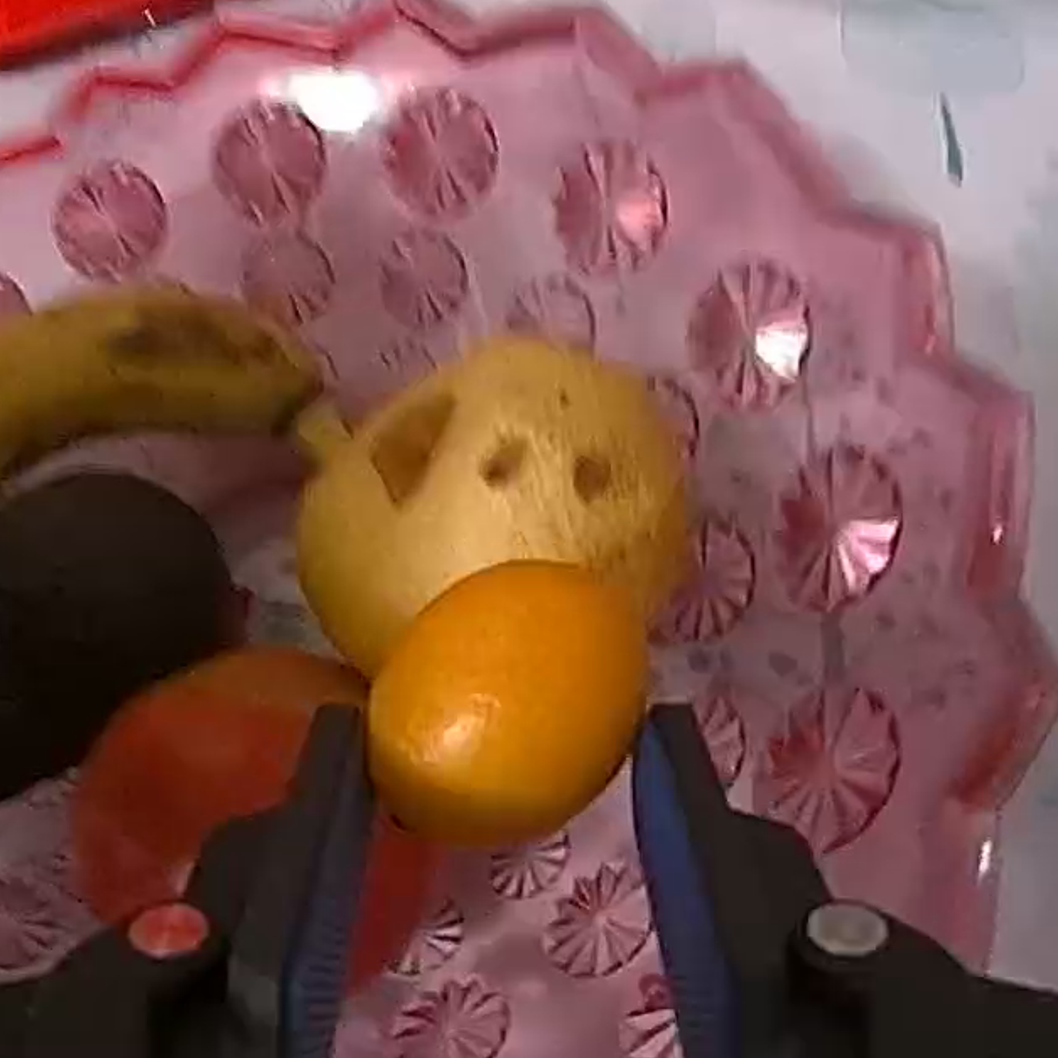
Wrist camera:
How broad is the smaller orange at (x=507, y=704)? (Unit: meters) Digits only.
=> 0.032
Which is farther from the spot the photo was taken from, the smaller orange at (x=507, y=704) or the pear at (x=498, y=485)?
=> pear
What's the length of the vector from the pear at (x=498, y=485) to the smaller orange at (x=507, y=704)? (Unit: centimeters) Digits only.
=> 5.5
